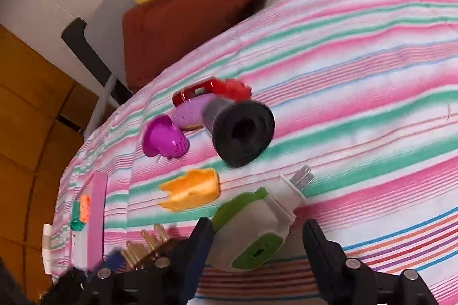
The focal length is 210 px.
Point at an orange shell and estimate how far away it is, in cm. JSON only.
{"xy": [191, 190], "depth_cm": 18.2}
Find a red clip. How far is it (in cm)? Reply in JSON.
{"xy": [210, 89], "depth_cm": 23.5}
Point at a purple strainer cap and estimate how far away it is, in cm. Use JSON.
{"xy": [164, 142], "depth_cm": 21.7}
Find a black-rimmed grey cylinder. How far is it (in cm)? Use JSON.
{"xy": [240, 131], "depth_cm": 17.2}
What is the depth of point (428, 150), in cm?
12.2
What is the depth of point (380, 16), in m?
0.189
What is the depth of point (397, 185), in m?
0.127
